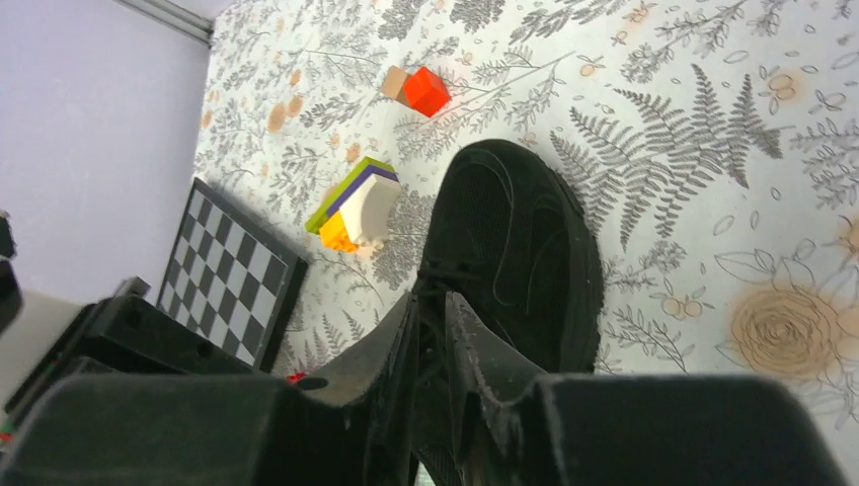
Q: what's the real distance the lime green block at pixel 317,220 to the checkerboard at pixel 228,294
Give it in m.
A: I'd say 0.191 m.
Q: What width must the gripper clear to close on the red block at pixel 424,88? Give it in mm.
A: Maybe 36 mm.
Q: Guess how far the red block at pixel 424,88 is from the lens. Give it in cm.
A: Close to 34.9 cm.
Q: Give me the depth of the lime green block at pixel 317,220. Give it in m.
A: 0.402 m, roughly.
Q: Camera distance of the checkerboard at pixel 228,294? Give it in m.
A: Roughly 0.513 m from the viewpoint.
